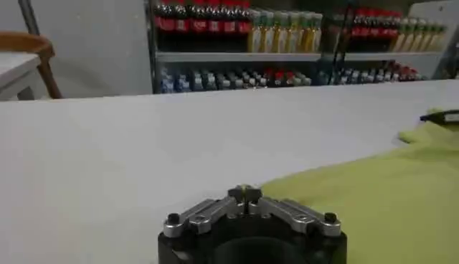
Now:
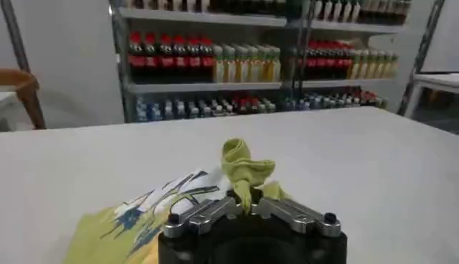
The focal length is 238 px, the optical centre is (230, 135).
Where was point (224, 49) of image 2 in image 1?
[261, 13]
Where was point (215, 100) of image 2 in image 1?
[246, 72]
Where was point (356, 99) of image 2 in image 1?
[396, 75]
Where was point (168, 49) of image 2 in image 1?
[201, 12]
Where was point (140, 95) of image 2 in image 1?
[165, 64]
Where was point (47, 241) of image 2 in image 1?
out of view
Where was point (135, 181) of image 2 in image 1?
[255, 169]
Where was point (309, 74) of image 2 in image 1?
[351, 46]
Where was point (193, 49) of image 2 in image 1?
[229, 13]
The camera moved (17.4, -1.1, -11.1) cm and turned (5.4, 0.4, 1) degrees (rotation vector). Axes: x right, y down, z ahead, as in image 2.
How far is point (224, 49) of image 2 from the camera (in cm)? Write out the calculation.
Same point in image 1: (261, 13)
Lens distortion: small
Without the rotation = (261, 13) rotated by (-5.4, -0.4, -1) degrees = (256, 40)
Parallax in x = 256 - 224 = 32 px
Pixels from centre = 256 - 230 = 26 px
Depth = (focal length * move right - pixels from centre * move ahead) / parallax = (238 * 17.4 - 26 * (-11.1)) / 32 = (4141.2 - (-288.6)) / 32 = 4429.8 / 32 = 138.4 cm
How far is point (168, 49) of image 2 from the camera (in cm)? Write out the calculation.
Same point in image 1: (201, 12)
Lens distortion: small
Without the rotation = (201, 12) rotated by (-5.4, -0.4, -1) degrees = (199, 40)
Parallax in x = 199 - 168 = 31 px
Pixels from centre = 199 - 230 = -31 px
Depth = (focal length * move right - pixels from centre * move ahead) / parallax = (238 * 17.4 - (-31) * (-11.1)) / 31 = (4141.2 - 344.1) / 31 = 3797.1 / 31 = 122.5 cm
